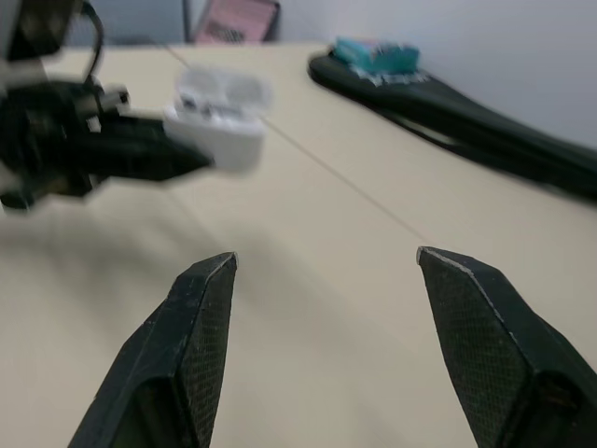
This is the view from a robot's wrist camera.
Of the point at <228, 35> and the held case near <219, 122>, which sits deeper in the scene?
The point at <228, 35>
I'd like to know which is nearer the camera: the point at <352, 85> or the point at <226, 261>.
The point at <226, 261>
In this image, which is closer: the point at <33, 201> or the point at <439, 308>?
The point at <439, 308>
